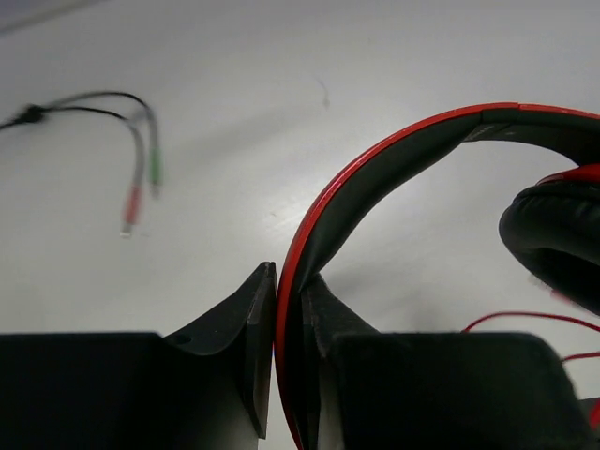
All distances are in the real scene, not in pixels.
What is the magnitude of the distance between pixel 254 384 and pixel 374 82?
1.134 ft

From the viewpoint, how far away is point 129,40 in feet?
1.18

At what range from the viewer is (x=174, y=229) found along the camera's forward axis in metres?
0.33

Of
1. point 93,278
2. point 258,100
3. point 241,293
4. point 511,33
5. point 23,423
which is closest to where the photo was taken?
point 23,423

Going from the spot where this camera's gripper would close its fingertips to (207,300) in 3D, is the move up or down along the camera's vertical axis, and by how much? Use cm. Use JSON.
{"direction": "down", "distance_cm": 4.6}

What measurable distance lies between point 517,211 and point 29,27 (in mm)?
456

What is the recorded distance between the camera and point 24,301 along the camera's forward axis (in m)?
0.32

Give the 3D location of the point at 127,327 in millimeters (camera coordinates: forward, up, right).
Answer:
(318, -85, -153)

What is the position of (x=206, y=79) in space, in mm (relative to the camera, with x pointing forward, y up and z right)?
(357, 148, -94)

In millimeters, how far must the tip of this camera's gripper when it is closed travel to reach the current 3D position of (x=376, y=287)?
201

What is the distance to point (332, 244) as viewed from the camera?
11.9 centimetres

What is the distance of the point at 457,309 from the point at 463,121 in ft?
0.83

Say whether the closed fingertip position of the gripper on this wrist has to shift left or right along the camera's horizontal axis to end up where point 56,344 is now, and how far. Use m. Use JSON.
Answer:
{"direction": "left", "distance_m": 0.017}

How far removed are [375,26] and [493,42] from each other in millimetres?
124

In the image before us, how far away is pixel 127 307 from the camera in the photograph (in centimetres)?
32.1

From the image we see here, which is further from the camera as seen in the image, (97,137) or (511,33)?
(511,33)

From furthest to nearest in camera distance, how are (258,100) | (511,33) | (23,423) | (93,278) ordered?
1. (511,33)
2. (258,100)
3. (93,278)
4. (23,423)

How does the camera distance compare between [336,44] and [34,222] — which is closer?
[34,222]

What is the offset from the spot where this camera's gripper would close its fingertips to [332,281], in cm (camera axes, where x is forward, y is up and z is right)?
(18.3, -3.0, 3.3)

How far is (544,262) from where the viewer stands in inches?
5.65

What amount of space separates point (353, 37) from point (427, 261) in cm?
23.6

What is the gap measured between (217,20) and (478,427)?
1.382 ft

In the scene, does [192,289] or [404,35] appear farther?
[404,35]

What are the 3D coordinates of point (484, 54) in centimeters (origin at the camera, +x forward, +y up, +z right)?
(37.4, 18.1, 18.7)

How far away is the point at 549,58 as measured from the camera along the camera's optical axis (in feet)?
1.24

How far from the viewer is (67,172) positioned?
0.34 m

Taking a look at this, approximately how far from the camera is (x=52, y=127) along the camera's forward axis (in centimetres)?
34.3
